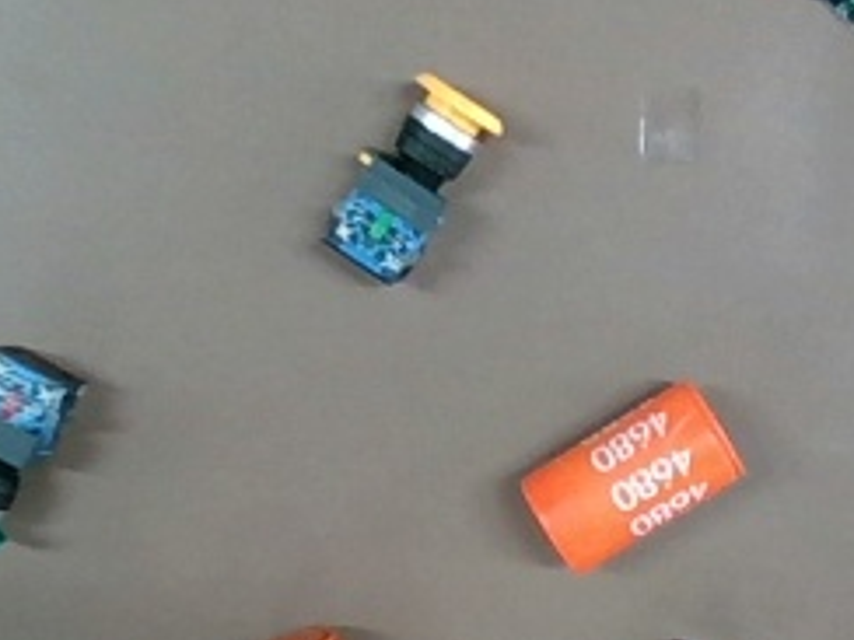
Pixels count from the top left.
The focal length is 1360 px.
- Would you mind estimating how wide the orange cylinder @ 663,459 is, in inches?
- 1.7 inches
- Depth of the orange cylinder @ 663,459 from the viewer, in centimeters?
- 53.1 centimeters
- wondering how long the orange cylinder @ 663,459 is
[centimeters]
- 8.1 centimeters
